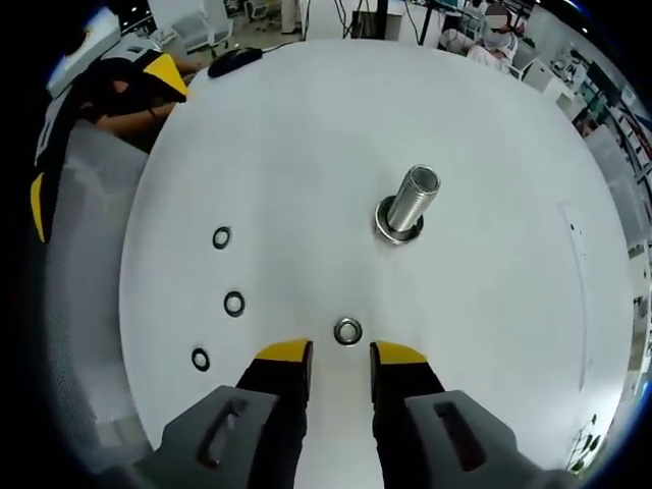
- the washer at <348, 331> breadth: 0.02 metres
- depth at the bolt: 0.11 metres
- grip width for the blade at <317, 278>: can't see any blade
